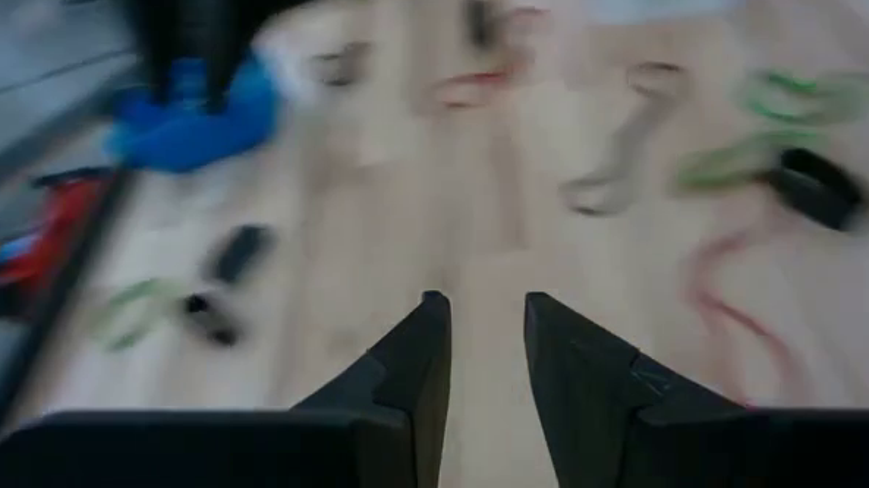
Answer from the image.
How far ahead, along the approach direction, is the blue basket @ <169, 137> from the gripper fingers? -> That'd be 341 millimetres.
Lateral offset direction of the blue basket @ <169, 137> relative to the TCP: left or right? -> I'm going with left.
